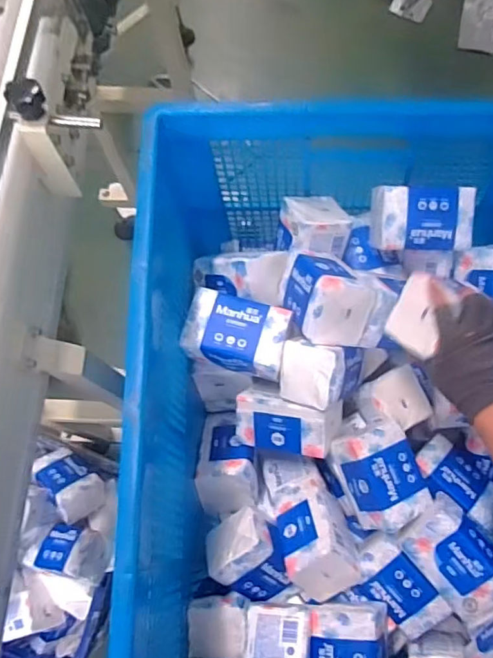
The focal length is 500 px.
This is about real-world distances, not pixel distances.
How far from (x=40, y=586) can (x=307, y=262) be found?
904mm

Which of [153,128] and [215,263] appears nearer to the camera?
[153,128]

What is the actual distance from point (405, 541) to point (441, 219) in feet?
1.532

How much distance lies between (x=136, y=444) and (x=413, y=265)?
1.680 ft

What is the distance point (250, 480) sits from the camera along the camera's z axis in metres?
0.744

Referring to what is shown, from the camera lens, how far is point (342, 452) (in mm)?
713

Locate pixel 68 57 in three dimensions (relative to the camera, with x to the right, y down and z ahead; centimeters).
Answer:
(-23.0, -36.1, 79.0)

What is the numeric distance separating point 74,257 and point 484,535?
1432 millimetres

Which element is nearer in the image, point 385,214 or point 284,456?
point 385,214

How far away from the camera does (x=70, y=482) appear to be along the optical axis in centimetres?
110.5

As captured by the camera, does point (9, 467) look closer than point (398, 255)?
Yes

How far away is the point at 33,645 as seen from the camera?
1.108 m

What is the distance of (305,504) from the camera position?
0.727 metres

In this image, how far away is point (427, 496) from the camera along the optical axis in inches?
26.74

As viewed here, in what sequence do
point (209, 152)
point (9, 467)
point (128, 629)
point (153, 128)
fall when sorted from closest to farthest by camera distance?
point (128, 629) < point (9, 467) < point (153, 128) < point (209, 152)

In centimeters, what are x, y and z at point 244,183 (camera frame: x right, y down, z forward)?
(0.7, -21.5, 81.9)

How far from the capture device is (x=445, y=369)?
581 mm

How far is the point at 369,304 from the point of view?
0.687 metres

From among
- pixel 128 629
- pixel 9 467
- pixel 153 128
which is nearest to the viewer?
pixel 128 629

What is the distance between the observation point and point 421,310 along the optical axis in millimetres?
620

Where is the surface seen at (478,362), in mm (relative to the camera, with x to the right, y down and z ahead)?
(277, 41, 560)

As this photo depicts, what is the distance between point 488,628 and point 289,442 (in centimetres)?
38.4

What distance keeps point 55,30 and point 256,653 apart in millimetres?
863
